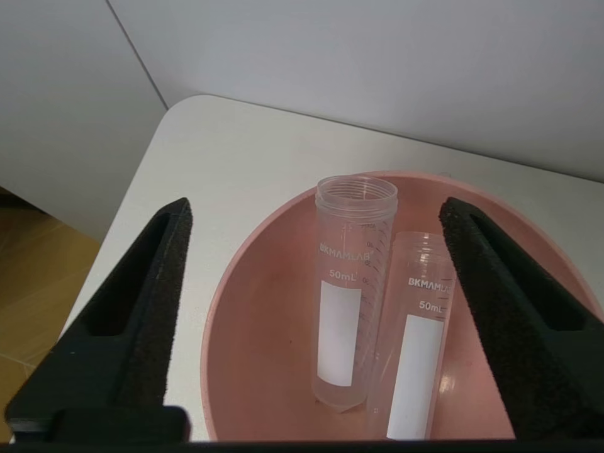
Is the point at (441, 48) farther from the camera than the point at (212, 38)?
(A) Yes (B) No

B

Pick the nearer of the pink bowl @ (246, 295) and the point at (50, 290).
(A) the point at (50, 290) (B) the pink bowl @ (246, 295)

B

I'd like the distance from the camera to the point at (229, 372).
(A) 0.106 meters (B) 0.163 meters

B

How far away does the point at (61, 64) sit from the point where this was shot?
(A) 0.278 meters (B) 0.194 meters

A

